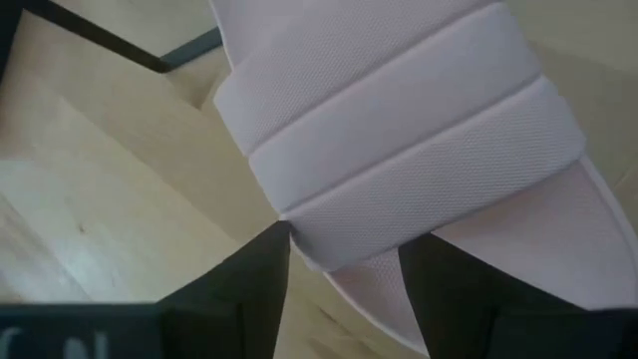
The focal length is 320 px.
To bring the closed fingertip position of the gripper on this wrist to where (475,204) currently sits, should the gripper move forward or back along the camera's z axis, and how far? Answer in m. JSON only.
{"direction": "back", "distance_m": 0.020}

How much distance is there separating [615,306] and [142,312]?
138 mm

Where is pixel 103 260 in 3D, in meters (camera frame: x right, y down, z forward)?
(-0.139, 0.053, 0.209)

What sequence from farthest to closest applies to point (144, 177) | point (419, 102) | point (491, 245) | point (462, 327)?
point (144, 177) > point (491, 245) > point (419, 102) > point (462, 327)

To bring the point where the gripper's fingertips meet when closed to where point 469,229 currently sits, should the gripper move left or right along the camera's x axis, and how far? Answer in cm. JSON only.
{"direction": "right", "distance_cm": 4.3}

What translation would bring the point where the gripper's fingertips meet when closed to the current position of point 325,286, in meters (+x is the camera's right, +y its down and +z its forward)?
(-0.007, 0.031, 0.041)

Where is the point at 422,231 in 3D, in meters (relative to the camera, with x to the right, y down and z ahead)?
(0.030, 0.015, 0.093)

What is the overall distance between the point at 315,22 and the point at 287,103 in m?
0.025

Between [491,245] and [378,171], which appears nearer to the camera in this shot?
[378,171]

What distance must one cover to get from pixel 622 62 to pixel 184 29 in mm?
211

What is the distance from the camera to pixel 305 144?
0.099 m

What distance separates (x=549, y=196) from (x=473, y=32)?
6.2 cm

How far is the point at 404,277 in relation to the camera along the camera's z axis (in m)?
0.099

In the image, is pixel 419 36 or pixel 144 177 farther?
pixel 144 177

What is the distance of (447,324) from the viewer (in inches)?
2.95

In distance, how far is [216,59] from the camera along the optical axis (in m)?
0.185

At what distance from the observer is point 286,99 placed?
0.326ft

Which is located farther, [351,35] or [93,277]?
[93,277]

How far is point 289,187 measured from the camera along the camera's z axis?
0.102m

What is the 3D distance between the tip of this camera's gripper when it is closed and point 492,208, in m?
0.051

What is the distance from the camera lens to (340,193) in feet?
0.319

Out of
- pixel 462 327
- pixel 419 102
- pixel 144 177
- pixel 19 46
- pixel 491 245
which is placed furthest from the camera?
pixel 19 46

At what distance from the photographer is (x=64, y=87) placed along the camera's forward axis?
0.239m

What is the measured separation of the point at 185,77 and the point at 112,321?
0.185 meters

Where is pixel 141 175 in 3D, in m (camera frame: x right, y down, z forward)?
(-0.110, -0.002, 0.201)

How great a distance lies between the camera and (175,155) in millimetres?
191
